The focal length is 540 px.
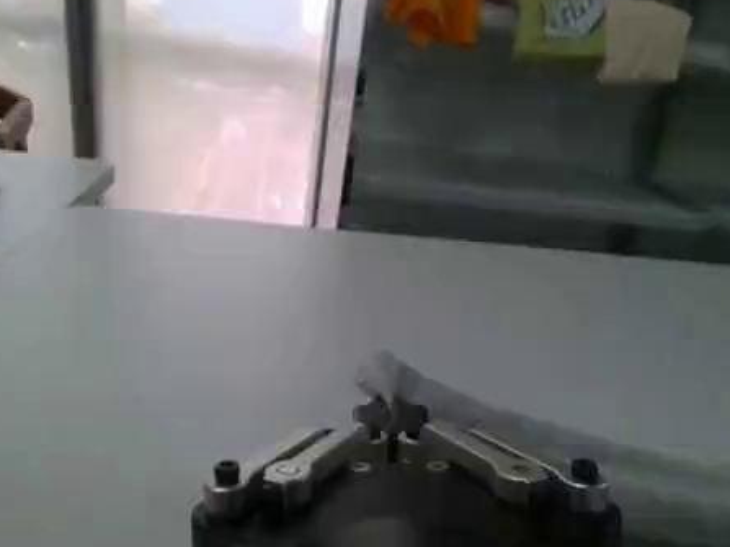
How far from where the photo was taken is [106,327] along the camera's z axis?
366 millimetres

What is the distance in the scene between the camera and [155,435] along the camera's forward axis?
10.99 inches

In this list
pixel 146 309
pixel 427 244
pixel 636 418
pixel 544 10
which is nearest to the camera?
pixel 636 418

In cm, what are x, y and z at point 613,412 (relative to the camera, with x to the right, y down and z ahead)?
(16.7, 9.3, 36.2)

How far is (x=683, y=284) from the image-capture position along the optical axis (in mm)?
628

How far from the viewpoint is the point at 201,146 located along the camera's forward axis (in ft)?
5.424

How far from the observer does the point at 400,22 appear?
103.5 cm

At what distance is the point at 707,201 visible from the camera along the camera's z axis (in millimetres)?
1438

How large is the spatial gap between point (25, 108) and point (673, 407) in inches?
56.60

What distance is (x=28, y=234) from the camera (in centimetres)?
48.9

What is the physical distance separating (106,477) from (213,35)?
1538 millimetres

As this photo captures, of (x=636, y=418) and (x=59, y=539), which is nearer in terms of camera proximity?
(x=59, y=539)

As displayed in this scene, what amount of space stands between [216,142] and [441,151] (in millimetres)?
691

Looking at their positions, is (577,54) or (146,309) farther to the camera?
(577,54)

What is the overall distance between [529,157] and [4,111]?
1.434 metres

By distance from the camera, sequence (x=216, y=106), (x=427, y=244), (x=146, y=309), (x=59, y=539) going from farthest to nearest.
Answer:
1. (x=216, y=106)
2. (x=427, y=244)
3. (x=146, y=309)
4. (x=59, y=539)

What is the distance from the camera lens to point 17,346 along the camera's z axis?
1.084 ft

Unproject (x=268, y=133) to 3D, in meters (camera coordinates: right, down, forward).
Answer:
(-0.297, -0.431, 1.657)

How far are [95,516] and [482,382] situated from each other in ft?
0.808

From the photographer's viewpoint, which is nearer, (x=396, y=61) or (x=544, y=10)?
(x=544, y=10)

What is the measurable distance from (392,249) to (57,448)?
0.396 metres

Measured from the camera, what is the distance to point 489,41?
1.094 metres

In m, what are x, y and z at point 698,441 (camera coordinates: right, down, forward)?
(0.214, 0.108, 0.346)
